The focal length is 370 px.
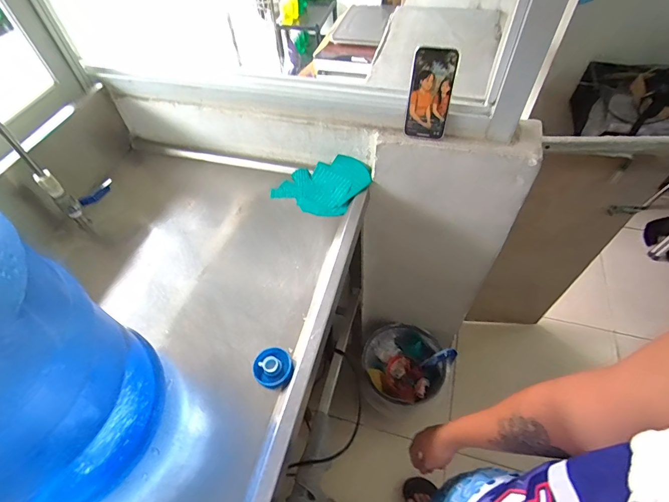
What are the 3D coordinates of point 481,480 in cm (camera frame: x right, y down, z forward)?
(20.7, 32.3, 51.9)

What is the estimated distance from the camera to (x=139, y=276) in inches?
25.80

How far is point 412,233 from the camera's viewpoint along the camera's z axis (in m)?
0.857

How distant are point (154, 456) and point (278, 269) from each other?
32.7cm

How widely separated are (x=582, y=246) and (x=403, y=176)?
64.0cm

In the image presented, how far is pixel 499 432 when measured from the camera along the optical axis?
0.461m

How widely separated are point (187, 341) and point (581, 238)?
996mm

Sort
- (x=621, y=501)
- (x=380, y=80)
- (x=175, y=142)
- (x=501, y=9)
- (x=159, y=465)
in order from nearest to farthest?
(x=621, y=501), (x=159, y=465), (x=175, y=142), (x=380, y=80), (x=501, y=9)

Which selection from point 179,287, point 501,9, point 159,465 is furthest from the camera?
point 501,9

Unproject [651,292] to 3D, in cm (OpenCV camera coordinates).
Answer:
(114.4, 15.1, 132.8)

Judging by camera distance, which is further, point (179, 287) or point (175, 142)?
point (175, 142)

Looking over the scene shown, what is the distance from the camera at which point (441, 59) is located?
0.589 m

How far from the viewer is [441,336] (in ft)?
3.836

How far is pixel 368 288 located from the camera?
1.054 meters

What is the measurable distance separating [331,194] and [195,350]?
38.7 centimetres

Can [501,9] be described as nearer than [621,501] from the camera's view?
No

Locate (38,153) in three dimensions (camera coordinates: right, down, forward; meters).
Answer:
(-0.636, -0.210, 0.791)

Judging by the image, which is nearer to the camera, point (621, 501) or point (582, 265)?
point (621, 501)

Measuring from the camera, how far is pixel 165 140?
0.858 metres

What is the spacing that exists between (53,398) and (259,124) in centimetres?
56.9

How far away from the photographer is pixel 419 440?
63.6 centimetres

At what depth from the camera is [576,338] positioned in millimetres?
1360

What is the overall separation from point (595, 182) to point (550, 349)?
2.471ft
